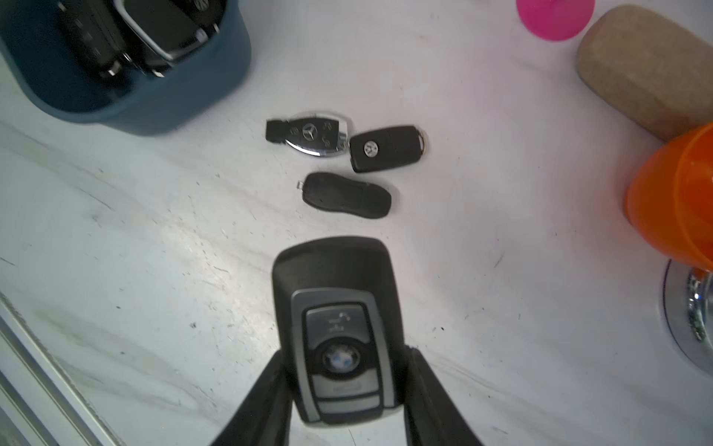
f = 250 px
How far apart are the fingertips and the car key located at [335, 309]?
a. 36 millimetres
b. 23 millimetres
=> a
